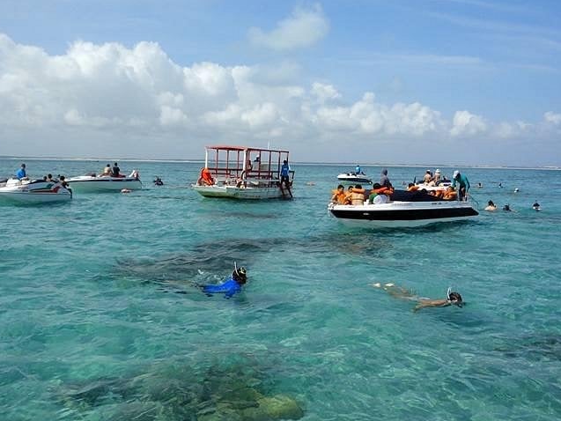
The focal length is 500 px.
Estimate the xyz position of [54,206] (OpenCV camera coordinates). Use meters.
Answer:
(-15.90, -0.26, 34.02)

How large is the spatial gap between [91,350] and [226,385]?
10.5 feet

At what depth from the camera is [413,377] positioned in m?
9.10

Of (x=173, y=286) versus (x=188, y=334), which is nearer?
(x=188, y=334)

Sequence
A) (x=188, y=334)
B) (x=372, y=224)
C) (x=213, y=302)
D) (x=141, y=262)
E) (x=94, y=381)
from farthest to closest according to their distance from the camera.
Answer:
(x=372, y=224) → (x=141, y=262) → (x=213, y=302) → (x=188, y=334) → (x=94, y=381)

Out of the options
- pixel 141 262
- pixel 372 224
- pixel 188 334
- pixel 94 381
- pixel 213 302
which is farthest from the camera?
pixel 372 224

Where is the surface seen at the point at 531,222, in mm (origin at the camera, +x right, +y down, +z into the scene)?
(16292, 776, 33274)

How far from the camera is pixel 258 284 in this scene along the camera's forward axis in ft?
49.1

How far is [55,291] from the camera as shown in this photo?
1365 centimetres

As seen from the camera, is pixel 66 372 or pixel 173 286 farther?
pixel 173 286

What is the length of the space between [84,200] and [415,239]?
1061 inches

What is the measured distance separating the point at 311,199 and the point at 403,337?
3670 centimetres

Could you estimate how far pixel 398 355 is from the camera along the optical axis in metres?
10.0

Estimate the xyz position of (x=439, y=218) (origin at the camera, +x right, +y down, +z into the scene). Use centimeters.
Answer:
(868, 46, 2767)

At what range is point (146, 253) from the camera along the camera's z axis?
19191 mm

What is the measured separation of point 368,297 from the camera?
14.0 meters

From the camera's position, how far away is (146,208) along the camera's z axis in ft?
116

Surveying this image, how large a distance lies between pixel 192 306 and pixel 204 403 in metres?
5.11

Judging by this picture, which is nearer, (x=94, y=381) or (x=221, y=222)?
(x=94, y=381)

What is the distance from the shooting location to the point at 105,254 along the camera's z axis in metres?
18.7

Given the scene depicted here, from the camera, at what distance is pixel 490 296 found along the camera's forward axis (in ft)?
48.2

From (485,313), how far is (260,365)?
6.86m

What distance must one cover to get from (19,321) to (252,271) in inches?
295
